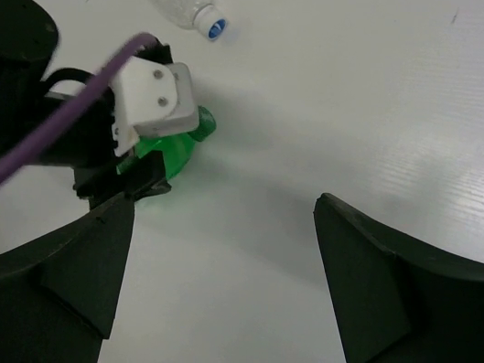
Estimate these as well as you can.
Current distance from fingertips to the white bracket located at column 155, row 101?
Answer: 10.2 cm
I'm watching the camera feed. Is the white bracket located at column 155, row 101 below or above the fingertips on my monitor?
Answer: above
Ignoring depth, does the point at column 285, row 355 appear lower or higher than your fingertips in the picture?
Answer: lower
